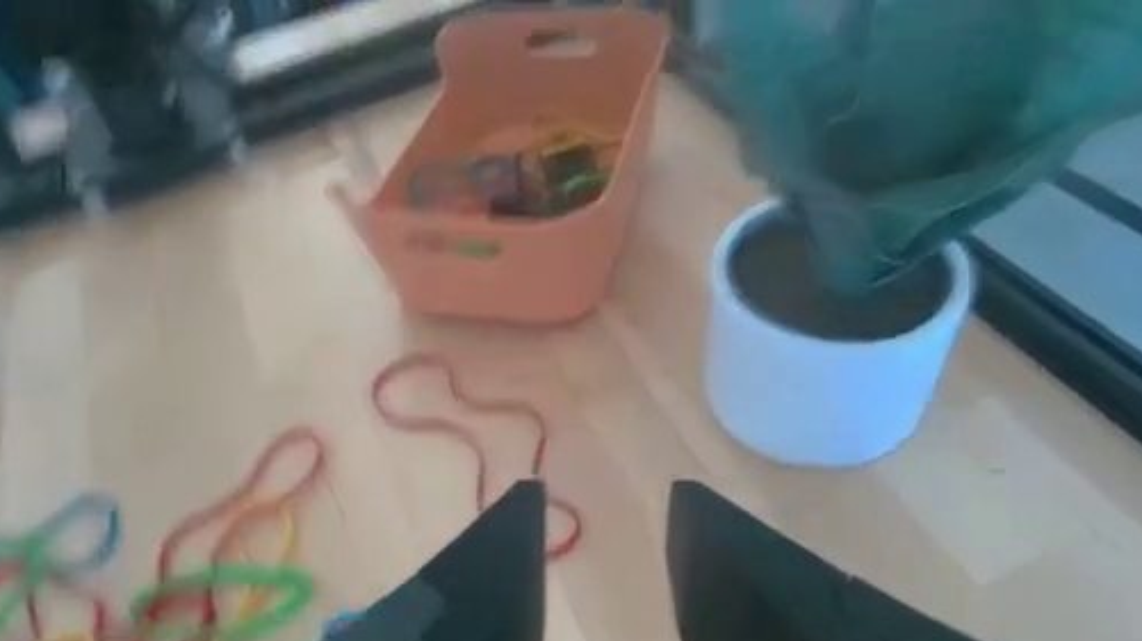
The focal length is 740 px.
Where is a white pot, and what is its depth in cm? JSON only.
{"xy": [817, 400], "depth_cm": 28.8}
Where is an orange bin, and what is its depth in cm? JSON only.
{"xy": [559, 65], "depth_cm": 46.9}
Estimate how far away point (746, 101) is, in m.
0.232
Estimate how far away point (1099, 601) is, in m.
0.266
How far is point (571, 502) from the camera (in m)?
0.324
